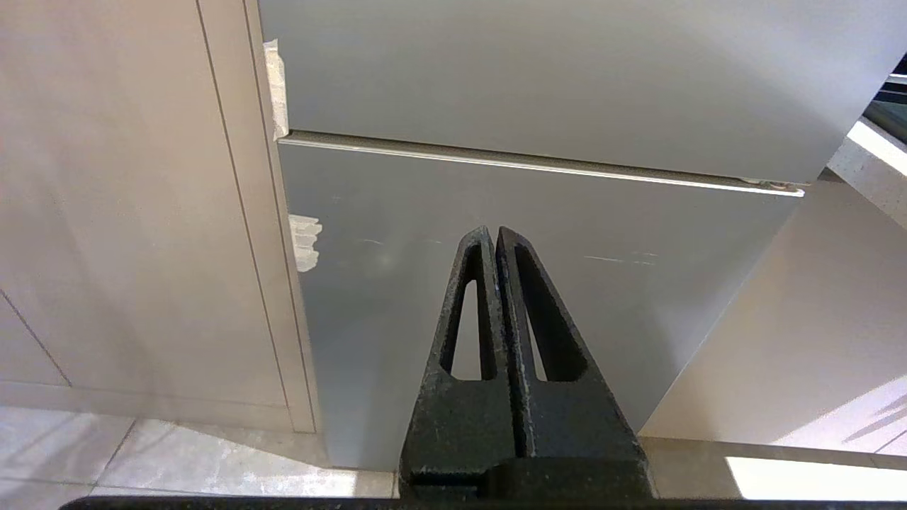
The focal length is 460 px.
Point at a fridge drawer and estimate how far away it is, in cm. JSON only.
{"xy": [716, 87], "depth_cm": 48.9}
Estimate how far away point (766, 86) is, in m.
0.492
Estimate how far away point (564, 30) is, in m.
0.446
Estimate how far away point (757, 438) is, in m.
1.132
